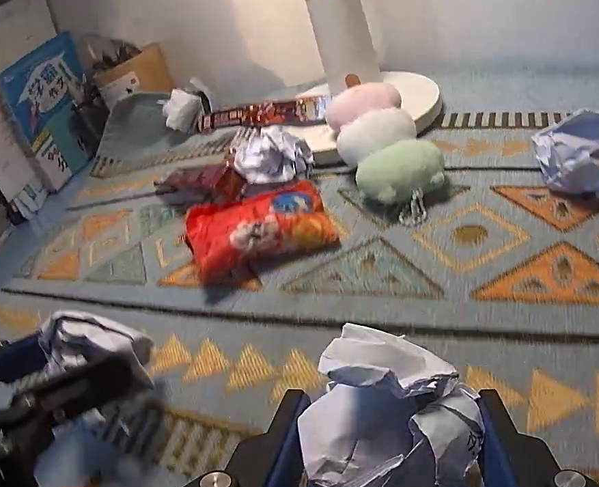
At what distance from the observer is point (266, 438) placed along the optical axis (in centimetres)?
9.1

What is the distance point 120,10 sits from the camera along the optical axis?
0.489 metres

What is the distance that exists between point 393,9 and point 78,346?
1.292 feet

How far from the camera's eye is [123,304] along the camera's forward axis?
0.274 m

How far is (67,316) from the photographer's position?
0.172m

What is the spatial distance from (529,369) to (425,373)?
8.0 cm

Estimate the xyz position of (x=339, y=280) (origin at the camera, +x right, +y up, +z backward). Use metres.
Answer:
(0.021, -0.019, -0.217)

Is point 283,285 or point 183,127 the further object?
point 183,127

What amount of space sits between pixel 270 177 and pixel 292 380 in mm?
140

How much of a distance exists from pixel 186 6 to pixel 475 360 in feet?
1.666

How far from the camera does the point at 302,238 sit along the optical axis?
23.5cm

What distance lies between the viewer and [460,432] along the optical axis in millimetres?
86

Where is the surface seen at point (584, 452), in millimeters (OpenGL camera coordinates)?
(97, -72, -108)

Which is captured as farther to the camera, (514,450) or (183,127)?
(183,127)

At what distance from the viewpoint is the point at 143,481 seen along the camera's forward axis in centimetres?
16.5

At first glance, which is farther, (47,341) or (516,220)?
(516,220)

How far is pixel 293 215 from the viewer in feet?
0.783

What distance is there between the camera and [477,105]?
320 millimetres

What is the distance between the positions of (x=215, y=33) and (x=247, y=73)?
0.225ft

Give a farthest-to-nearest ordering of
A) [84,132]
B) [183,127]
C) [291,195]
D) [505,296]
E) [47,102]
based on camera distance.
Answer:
[84,132]
[47,102]
[183,127]
[291,195]
[505,296]

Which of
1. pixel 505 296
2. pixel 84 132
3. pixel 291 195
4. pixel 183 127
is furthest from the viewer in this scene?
pixel 84 132

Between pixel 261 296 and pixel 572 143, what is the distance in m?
0.188

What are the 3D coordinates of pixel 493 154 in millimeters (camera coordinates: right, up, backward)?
(128, 64, -260)
